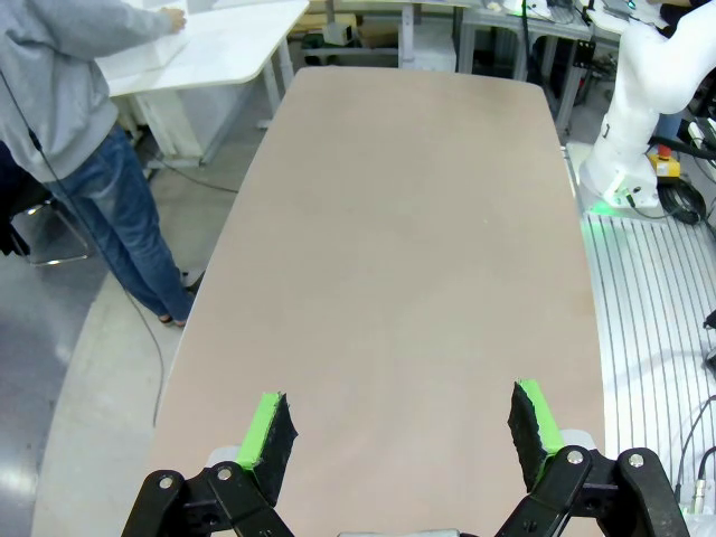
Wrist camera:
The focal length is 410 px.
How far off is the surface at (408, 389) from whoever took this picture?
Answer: About 0.496 m.
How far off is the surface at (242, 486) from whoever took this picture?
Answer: About 0.089 m.
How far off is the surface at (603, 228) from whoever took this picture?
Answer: About 0.784 m.
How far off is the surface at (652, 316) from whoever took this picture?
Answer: About 0.665 m.
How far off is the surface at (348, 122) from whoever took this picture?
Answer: About 0.790 m.
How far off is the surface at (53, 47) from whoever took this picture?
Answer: About 0.575 m.
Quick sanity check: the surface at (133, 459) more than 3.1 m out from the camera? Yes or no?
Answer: No.
